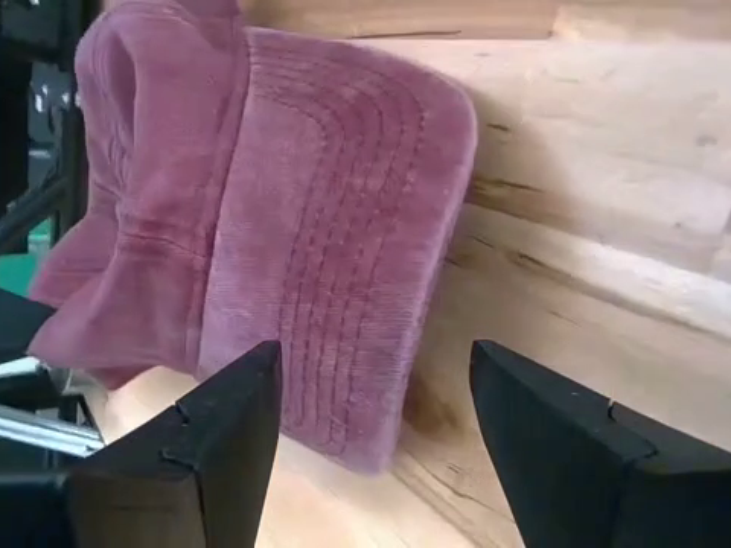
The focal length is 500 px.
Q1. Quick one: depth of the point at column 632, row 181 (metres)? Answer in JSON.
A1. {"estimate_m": 0.115}

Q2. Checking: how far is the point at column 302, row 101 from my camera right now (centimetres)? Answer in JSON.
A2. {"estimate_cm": 13.8}

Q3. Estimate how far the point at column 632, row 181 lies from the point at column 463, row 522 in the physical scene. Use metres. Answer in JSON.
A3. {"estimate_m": 0.111}

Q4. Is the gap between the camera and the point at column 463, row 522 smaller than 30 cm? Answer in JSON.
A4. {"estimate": true}

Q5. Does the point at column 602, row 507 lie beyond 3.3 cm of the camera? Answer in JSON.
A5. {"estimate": true}

